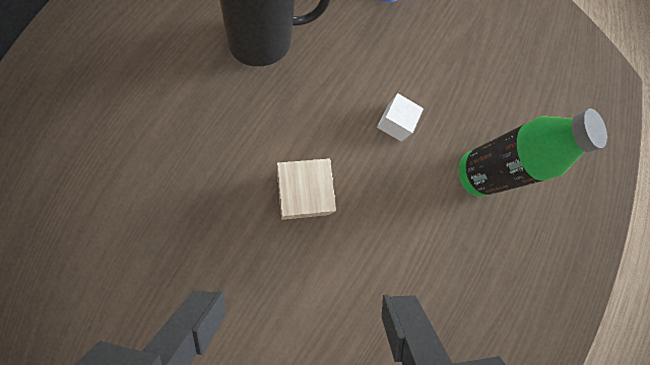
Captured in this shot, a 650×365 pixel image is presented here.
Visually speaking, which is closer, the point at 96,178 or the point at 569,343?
the point at 96,178

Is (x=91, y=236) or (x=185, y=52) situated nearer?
(x=91, y=236)

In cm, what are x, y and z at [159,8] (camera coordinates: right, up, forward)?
(-19.8, 20.9, 32.4)

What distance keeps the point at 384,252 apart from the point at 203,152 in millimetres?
200

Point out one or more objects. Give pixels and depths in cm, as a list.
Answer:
- block (400, 118): 30.7 cm
- cube (306, 189): 26.7 cm
- bottle (531, 153): 22.5 cm
- mug (263, 28): 26.3 cm

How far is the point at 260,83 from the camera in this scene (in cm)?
32.4

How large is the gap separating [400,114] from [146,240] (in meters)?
0.273

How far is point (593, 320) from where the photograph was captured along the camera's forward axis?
33.7cm

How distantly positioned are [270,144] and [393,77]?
154 mm

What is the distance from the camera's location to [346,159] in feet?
1.060

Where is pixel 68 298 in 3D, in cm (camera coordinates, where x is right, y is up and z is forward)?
(-26.6, -12.1, 25.6)

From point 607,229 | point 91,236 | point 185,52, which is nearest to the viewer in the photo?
point 91,236

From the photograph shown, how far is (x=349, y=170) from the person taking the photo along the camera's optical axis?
0.321 m

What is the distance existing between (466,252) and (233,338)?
25.2 cm

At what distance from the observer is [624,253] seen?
1.426m

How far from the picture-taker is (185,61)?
0.317m

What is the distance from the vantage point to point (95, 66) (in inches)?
11.85

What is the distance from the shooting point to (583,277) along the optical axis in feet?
1.132
